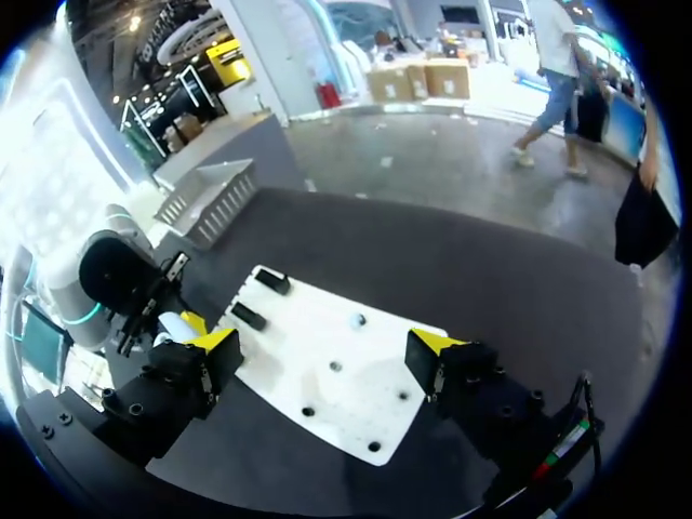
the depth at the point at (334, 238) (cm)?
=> around 35.4 centimetres
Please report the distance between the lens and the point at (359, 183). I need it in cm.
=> around 167.0 centimetres
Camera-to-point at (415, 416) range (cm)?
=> around 17.2 centimetres
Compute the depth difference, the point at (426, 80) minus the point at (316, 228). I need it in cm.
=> around 163.0 centimetres
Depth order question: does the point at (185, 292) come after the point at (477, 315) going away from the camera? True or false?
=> true
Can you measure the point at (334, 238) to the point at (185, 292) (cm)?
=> around 32.1 centimetres
